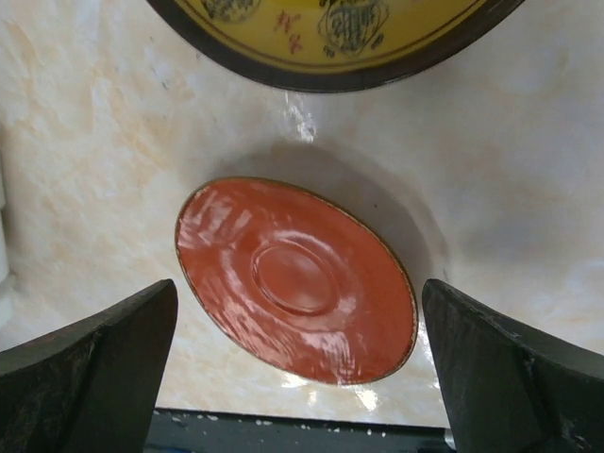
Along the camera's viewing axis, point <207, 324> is 27.1 centimetres out.
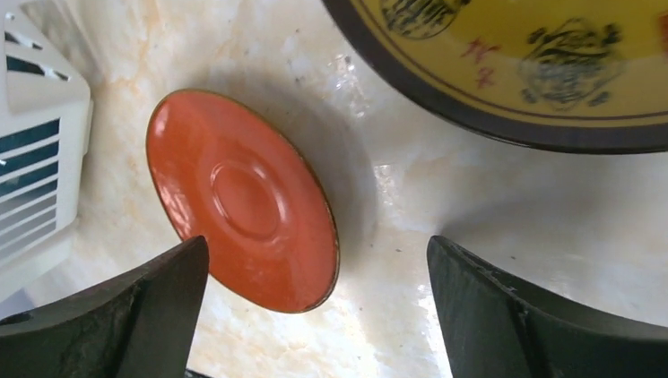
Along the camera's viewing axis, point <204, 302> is 29.1 centimetres out.
